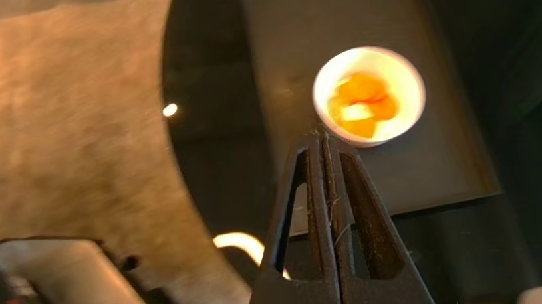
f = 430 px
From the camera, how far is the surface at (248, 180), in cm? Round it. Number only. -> 51
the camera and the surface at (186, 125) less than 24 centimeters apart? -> No
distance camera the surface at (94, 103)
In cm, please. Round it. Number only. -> 106
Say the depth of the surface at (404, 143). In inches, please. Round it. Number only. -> 20
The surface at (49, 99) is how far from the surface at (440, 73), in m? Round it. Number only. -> 0.94
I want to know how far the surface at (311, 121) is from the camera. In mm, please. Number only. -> 525
